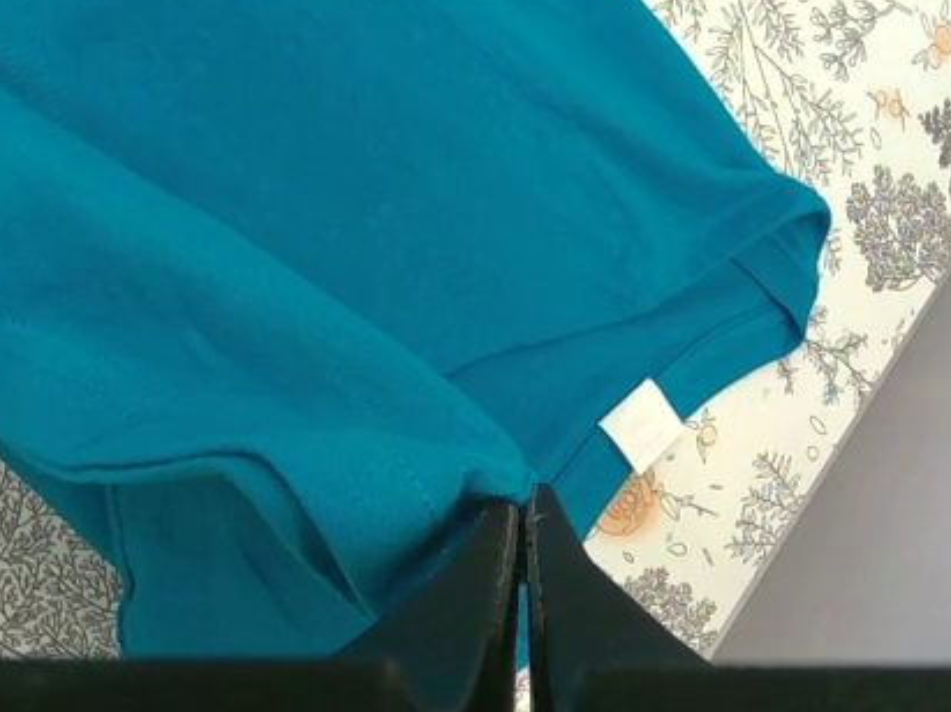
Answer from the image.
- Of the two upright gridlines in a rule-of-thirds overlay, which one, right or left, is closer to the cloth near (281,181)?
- left
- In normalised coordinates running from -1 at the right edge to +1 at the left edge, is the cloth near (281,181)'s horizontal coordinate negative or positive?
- positive
